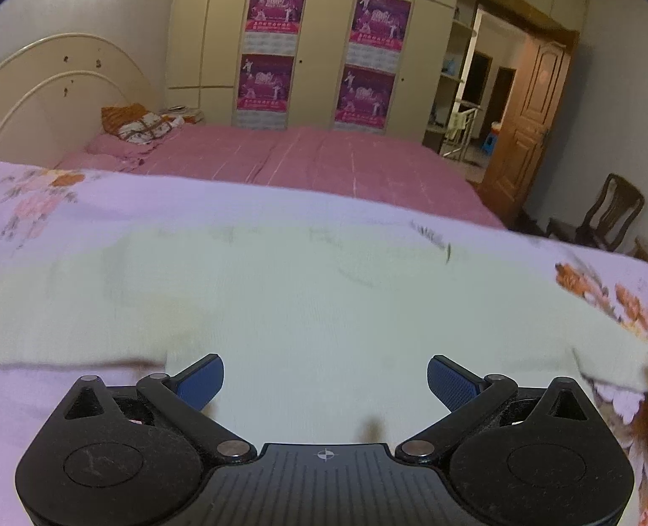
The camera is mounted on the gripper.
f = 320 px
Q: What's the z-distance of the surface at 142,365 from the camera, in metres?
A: 0.183
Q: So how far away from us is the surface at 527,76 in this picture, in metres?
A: 2.254
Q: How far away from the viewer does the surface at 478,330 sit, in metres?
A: 0.234
